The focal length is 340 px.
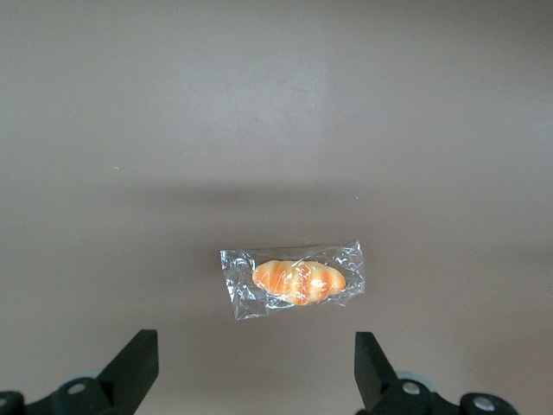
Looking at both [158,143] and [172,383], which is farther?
[172,383]

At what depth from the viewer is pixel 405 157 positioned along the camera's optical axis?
0.470 m

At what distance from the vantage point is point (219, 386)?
52.5 cm

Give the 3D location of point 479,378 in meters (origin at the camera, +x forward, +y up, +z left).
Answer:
(0.557, -0.278, -0.337)

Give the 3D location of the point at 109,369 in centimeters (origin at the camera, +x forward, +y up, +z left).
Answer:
(11.3, -5.4, 5.8)

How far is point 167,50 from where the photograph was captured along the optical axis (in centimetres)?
41.9

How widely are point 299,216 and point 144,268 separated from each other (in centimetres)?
23.2

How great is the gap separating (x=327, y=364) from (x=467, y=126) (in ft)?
1.352

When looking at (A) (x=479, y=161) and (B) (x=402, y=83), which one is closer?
(B) (x=402, y=83)

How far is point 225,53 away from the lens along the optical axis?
0.425 m

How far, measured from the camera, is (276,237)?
48.0 cm

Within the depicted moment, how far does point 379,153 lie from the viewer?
466mm

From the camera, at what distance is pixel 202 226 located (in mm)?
470

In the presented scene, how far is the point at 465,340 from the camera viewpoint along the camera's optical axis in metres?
0.540

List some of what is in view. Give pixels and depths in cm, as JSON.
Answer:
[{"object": "roll", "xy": [298, 282], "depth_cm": 45.8}]

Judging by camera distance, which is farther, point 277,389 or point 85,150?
point 277,389

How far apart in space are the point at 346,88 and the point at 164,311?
0.407 meters

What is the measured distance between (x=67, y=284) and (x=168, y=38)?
0.364 meters
